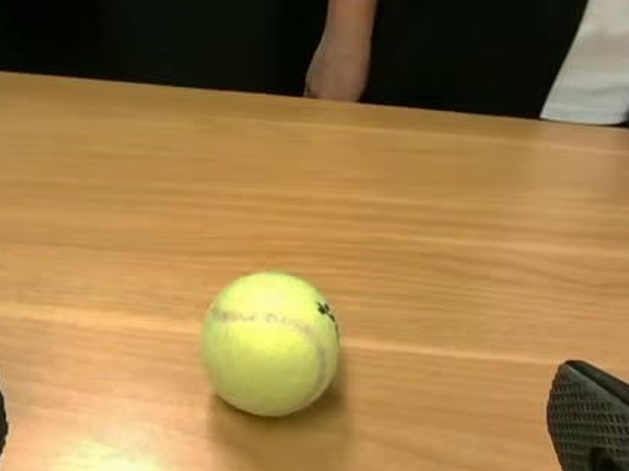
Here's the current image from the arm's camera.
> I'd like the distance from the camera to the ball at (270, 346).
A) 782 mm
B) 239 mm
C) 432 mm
B)
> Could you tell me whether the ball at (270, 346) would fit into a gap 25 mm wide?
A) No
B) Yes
A)
